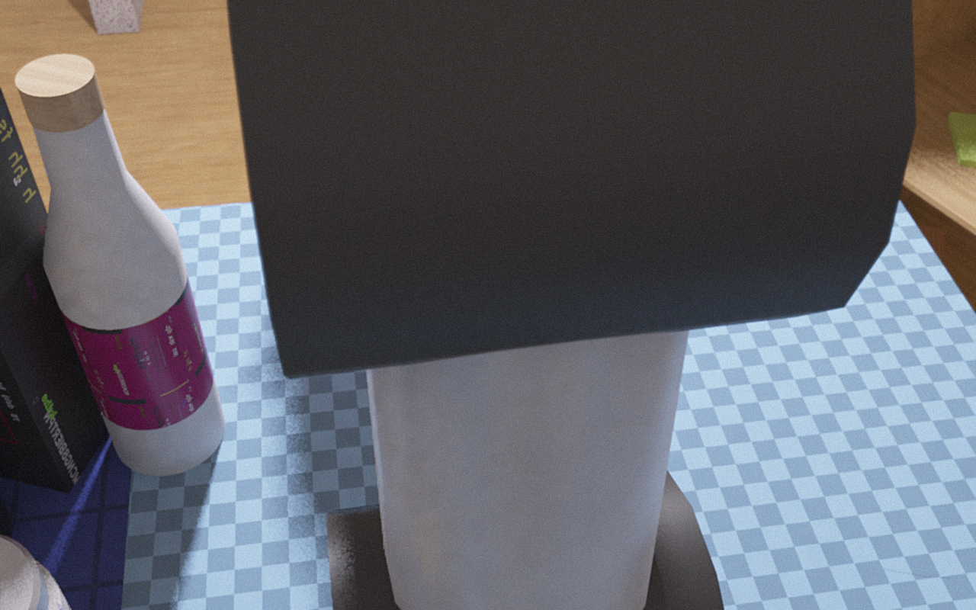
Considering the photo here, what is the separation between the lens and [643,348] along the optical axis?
224mm

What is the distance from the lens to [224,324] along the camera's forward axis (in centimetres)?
63.3

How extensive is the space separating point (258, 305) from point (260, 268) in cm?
3.3

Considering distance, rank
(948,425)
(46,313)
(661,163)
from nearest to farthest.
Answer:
(661,163) → (46,313) → (948,425)

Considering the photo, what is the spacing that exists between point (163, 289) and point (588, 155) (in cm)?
34.3

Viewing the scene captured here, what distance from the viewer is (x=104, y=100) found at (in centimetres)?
215.4

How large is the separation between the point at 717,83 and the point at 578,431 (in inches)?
3.46

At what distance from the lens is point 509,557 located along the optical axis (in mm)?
258

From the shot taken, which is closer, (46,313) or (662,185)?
(662,185)

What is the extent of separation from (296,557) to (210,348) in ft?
0.51

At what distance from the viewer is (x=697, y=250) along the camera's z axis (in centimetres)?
18.8

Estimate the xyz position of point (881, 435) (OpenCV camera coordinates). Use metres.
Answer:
(0.222, 0.073, 0.585)

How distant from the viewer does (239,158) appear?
2.03 meters

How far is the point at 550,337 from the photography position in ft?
0.67

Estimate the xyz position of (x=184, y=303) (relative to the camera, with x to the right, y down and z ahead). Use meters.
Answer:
(-0.145, -0.001, 0.494)

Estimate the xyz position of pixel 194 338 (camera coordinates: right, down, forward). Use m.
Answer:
(-0.145, 0.016, 0.513)

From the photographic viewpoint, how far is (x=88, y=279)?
45.3cm

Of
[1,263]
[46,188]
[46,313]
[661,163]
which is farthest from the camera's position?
[46,188]

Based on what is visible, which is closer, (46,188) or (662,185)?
(662,185)

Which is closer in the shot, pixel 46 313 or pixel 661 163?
pixel 661 163

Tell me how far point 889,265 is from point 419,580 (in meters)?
0.50

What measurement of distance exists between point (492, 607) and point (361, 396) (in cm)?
33.5

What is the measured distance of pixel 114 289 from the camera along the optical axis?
0.46m
